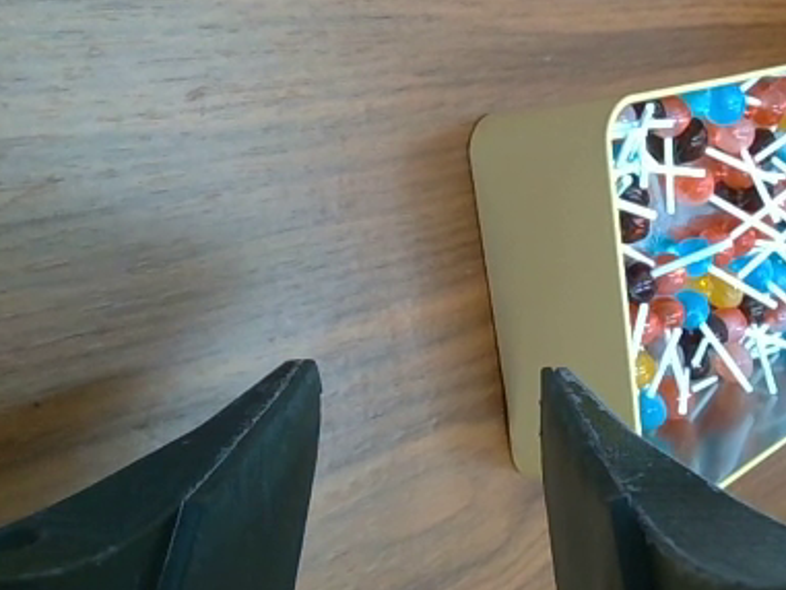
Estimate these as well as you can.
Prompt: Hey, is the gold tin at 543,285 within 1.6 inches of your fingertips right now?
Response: No

